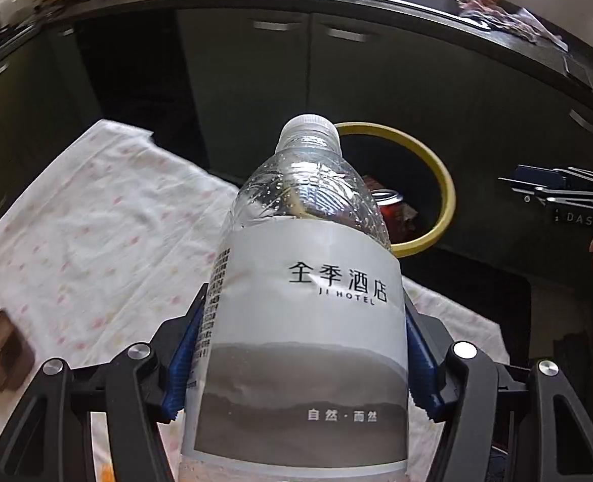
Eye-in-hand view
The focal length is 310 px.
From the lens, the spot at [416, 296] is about 0.253 m away.
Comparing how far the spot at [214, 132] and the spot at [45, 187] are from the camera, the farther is the spot at [214, 132].
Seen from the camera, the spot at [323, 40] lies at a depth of 0.595 m.
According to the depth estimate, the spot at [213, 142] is 1.046 m from the camera.
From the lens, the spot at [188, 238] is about 0.282 m away.
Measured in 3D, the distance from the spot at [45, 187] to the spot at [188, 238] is 0.224 m.
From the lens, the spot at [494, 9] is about 0.572 m away.
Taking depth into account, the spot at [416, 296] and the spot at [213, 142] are 0.973 m apart.
